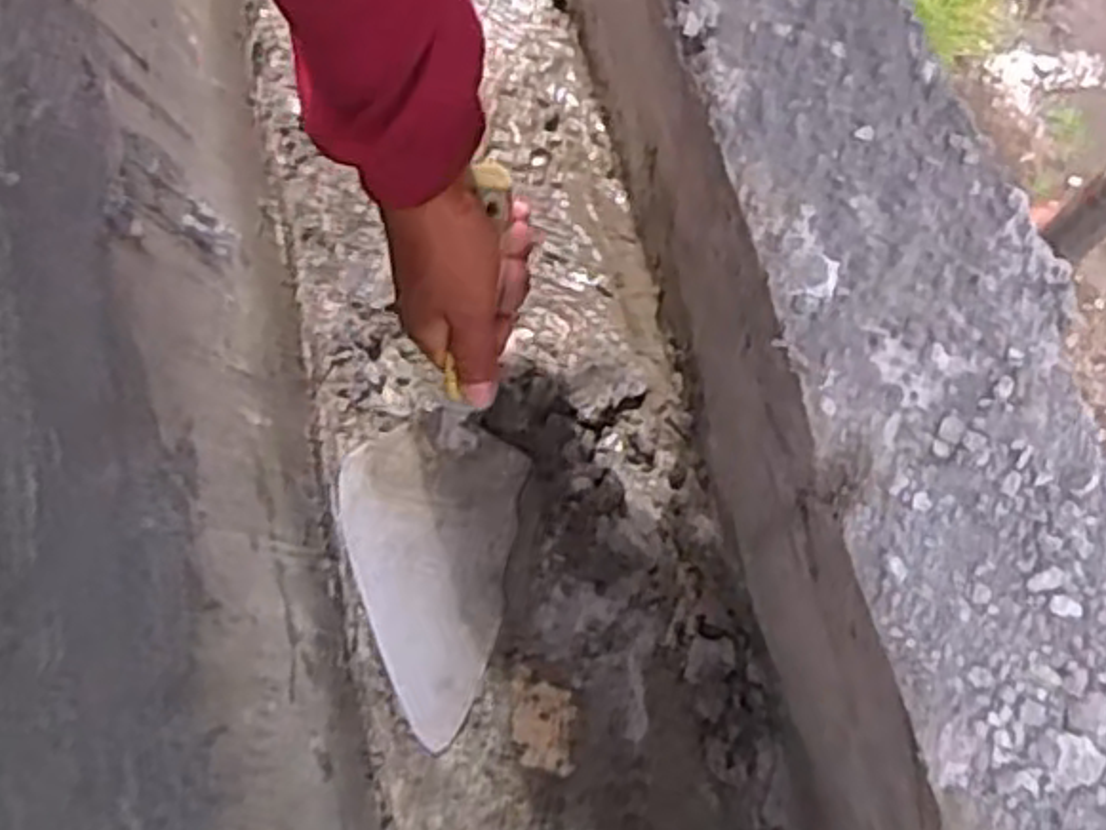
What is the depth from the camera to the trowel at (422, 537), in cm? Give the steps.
Edges: (451, 367), (429, 751)
Actual size across the view: about 21.5 cm
Size in the image = sqrt((451 - 429)^2 + (751 - 367)^2) = 385 px
Focal length: about 1100 px
Depth = focal length * actual size / size in the image = 1100 * 21.5 / 385 = 61.4 cm
